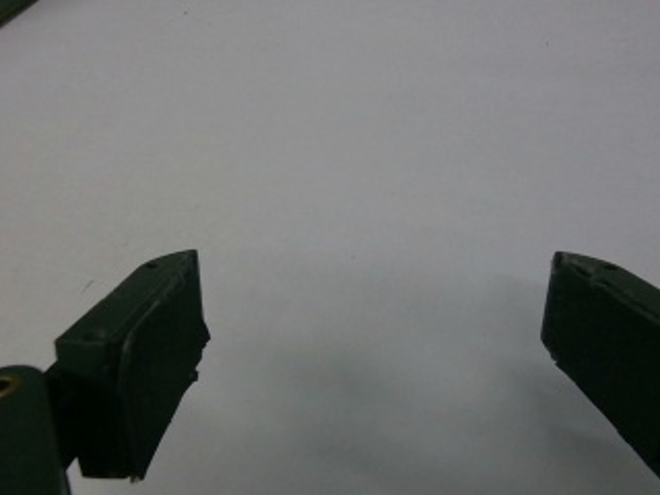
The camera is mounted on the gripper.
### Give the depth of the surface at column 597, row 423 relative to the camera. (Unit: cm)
10.1

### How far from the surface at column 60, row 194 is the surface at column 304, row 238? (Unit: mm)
113

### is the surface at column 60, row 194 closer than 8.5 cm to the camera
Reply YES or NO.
NO

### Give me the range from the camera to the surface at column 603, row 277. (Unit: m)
0.078

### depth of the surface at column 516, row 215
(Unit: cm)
13.9

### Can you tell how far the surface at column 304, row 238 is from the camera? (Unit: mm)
149

